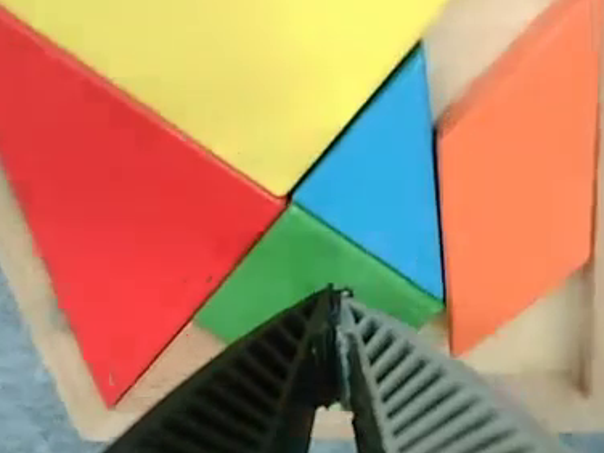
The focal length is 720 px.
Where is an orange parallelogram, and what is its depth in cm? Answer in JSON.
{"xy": [518, 174], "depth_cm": 12.1}
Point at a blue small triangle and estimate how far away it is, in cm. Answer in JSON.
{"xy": [375, 190], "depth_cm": 12.3}
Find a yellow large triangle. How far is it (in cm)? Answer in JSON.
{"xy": [254, 13], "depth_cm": 10.9}
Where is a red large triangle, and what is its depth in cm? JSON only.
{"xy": [93, 208], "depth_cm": 12.9}
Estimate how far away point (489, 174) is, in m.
0.121
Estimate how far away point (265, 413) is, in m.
0.100
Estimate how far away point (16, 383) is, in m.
0.168
